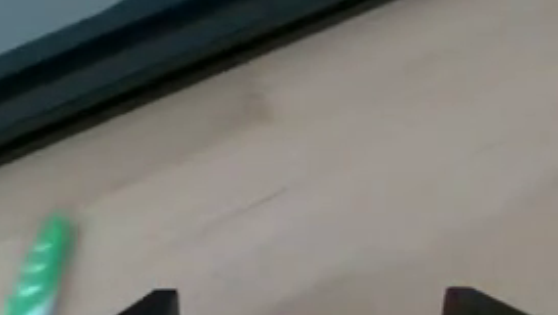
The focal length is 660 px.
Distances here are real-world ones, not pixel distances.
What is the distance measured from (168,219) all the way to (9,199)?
45 mm

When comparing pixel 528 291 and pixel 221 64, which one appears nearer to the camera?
pixel 528 291

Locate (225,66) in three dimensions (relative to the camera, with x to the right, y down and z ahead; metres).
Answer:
(-0.015, -0.025, 0.189)

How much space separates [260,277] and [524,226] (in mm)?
69

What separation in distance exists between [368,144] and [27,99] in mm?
92

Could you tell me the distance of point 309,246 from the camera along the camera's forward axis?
17.3 cm

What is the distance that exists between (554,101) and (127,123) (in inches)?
4.60

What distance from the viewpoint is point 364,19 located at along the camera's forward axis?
0.192m

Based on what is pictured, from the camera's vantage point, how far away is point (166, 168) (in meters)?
0.180

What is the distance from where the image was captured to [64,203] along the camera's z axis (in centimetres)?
17.8

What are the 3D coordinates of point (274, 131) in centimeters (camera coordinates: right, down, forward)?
(-0.1, -0.7, 18.3)

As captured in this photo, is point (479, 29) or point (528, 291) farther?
point (479, 29)

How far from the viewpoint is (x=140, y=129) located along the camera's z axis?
0.604 feet

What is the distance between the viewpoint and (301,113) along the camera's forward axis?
0.603ft

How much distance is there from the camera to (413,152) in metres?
0.180

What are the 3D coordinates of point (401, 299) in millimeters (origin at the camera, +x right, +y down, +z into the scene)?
(31, 36, 168)

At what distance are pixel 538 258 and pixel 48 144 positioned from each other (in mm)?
135

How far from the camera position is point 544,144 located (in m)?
0.180

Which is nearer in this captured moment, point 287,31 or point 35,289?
point 35,289

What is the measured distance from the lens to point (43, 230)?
174mm

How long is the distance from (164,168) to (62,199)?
29 mm
